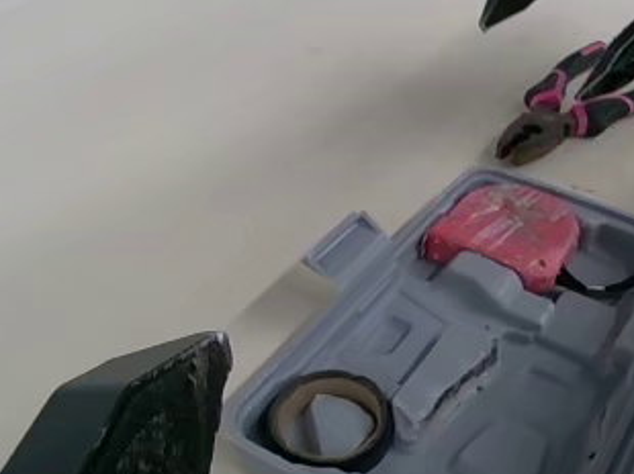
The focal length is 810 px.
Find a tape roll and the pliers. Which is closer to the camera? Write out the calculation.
Tape roll: pixel (346, 387), depth ≈ 29.3 cm
Pliers: pixel (540, 127), depth ≈ 44.0 cm
Comparison: 29.3 < 44.0
Closer to the camera: tape roll
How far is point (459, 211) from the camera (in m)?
0.38
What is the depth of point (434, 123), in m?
0.46
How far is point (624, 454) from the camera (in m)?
0.27
